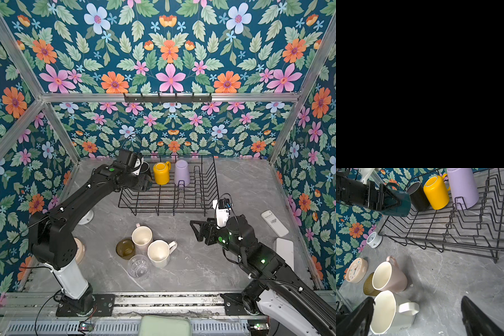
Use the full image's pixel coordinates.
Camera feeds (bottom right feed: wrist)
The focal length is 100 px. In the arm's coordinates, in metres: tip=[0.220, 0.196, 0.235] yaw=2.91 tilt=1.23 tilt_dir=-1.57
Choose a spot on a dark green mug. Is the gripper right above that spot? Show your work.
Dark green mug: pixel (401, 205)
Going straight down, the gripper lands at: (466, 320)
Gap right in the image ≈ -0.081 m
Gap up in the image ≈ 0.279 m
Image right, in the arm's axes = (cos(yaw), sin(yaw)) = (cos(2.91), sin(2.91)) = (-0.973, 0.230)
Image up, in the arm's axes = (-sin(yaw), cos(yaw)) = (-0.230, -0.973)
Move = gap right × image right + gap up × image up = -0.081 × (-0.973, 0.230) + 0.279 × (-0.230, -0.973) = (0.015, -0.290) m
New position = tip + move = (0.220, 0.196) + (0.015, -0.290) = (0.235, -0.094) m
Distance to move = √(0.015² + (-0.290)²) = 0.290 m
Lined up (within 0.02 m)? 0.290 ≥ 0.02, so no
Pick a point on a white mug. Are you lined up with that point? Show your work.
White mug: pixel (389, 312)
Going straight down, the gripper lands at: (466, 320)
Gap right in the image ≈ -0.180 m
Gap up in the image ≈ 0.019 m
Image right, in the arm's axes = (cos(yaw), sin(yaw)) = (cos(2.91), sin(2.91)) = (-0.973, 0.230)
Image up, in the arm's axes = (-sin(yaw), cos(yaw)) = (-0.230, -0.973)
Move = gap right × image right + gap up × image up = -0.180 × (-0.973, 0.230) + 0.019 × (-0.230, -0.973) = (0.171, -0.060) m
New position = tip + move = (0.220, 0.196) + (0.171, -0.060) = (0.391, 0.136) m
Distance to move = √(0.171² + (-0.060)²) = 0.181 m
Lined up (within 0.02 m)? 0.181 ≥ 0.02, so no
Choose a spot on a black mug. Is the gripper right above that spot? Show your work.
Black mug: pixel (418, 196)
Going straight down, the gripper lands at: (466, 320)
Gap right in the image ≈ -0.051 m
Gap up in the image ≈ 0.404 m
Image right, in the arm's axes = (cos(yaw), sin(yaw)) = (cos(2.91), sin(2.91)) = (-0.973, 0.230)
Image up, in the arm's axes = (-sin(yaw), cos(yaw)) = (-0.230, -0.973)
Move = gap right × image right + gap up × image up = -0.051 × (-0.973, 0.230) + 0.404 × (-0.230, -0.973) = (-0.043, -0.405) m
New position = tip + move = (0.220, 0.196) + (-0.043, -0.405) = (0.177, -0.209) m
Distance to move = √((-0.043)² + (-0.405)²) = 0.407 m
Lined up (within 0.02 m)? 0.407 ≥ 0.02, so no
